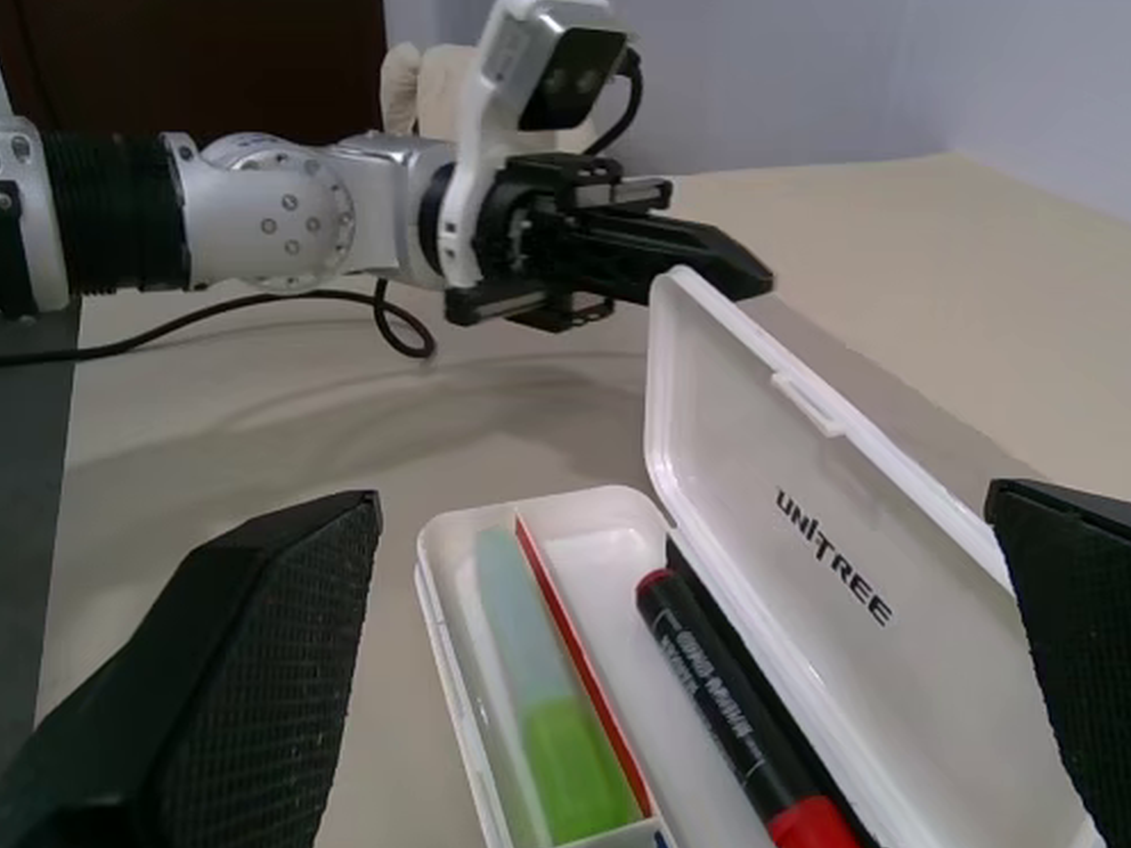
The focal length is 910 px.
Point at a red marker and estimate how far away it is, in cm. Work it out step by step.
Position in the image: (806, 828)
Edges: (736, 777), (788, 744)
Span in pixels = √((788 - 736)² + (777 - 744)²) = 62 px
Actual span ≈ 1.7 cm
Depth = focal length · actual span / span in pixels = 910 · 1.7 / 62 = 25.0 cm
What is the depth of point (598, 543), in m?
0.354
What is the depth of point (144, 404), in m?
0.425
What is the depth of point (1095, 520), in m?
0.082
